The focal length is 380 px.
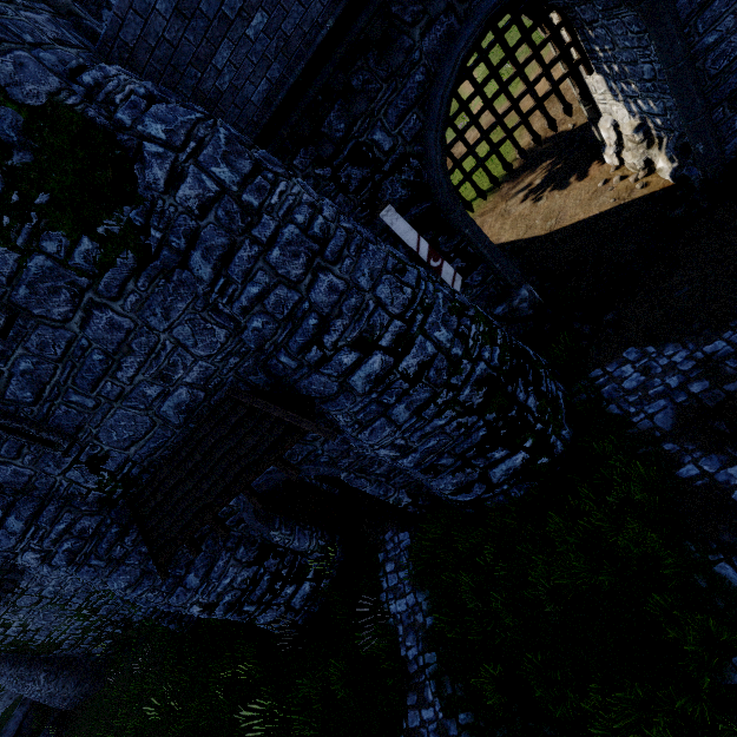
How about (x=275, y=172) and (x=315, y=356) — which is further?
(x=315, y=356)

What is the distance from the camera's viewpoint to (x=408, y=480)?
9888 millimetres

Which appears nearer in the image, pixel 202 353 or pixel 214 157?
pixel 214 157

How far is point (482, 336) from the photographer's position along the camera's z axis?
24.1ft

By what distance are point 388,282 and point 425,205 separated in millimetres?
3544

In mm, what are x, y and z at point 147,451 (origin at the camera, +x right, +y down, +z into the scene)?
(-4663, 1739, 8024)

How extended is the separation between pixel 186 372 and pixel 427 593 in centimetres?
758

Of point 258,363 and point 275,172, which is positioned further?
point 258,363

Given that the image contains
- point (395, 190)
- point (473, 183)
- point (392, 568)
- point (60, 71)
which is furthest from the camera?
point (473, 183)

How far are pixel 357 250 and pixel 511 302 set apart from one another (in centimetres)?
581

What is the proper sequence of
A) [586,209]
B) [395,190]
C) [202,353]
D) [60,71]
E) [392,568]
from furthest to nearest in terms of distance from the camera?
[586,209] → [392,568] → [395,190] → [202,353] → [60,71]

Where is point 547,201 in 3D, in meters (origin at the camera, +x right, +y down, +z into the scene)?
(6.63, -6.20, 13.86)

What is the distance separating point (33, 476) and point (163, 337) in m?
4.91

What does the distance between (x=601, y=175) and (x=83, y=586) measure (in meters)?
26.8

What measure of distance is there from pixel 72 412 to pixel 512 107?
504 inches

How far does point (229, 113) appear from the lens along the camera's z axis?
6847 millimetres

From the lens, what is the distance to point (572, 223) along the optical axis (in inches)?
487

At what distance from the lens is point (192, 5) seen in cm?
593

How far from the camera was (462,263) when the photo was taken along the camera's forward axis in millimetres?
9808

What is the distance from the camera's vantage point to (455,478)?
8669 mm

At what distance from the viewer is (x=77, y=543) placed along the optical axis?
8852 millimetres

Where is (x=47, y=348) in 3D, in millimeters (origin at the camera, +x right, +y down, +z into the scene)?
(-5297, -337, 6259)

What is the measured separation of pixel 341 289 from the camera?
19.8ft
